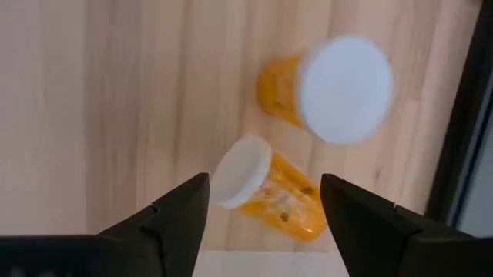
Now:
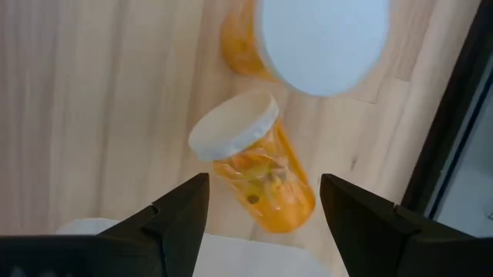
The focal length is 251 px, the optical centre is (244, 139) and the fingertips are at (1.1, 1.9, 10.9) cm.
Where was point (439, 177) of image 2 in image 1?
[458, 184]
